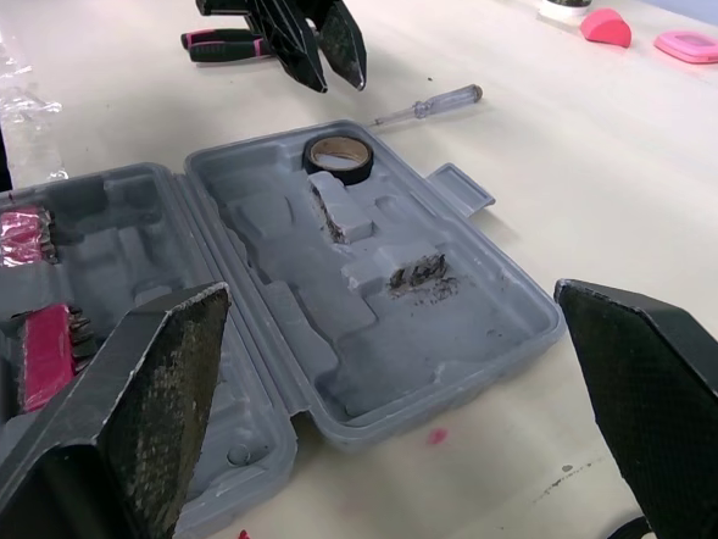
As seen in the photo, which lies farther from the camera: pixel (675, 532) or the black tape roll near (339, 155)? Use a full sentence.
Looking at pixel (675, 532) and the black tape roll near (339, 155), the one further back is the black tape roll near (339, 155).
I need the actual distance from pixel (430, 190) to the black tape roll near (339, 155), not the on-screen one. [m] Use a full sentence.
The straight-line distance between pixel (430, 190) and the black tape roll near (339, 155) is 0.063 m.
Which is nearest the camera out of pixel (430, 190) and pixel (521, 479)? Use a full sentence.
Of pixel (430, 190) and pixel (521, 479), the camera is closer to pixel (521, 479).
Estimate the distance from the camera to pixel (54, 157). [m] Use a full sentence.
The camera sees pixel (54, 157) at a depth of 0.295 m.
From the camera's viewpoint, is pixel (313, 81) closer in than pixel (546, 472)?
no
What distance separates pixel (244, 84) from the camera? [m] Use a full sentence.
Pixel (244, 84) sits 0.378 m from the camera.
What's the 3D distance pixel (675, 532) to pixel (313, 81)? [m] Use a full sentence.
As the crow flies, pixel (675, 532) to pixel (313, 81) is 0.242 m.
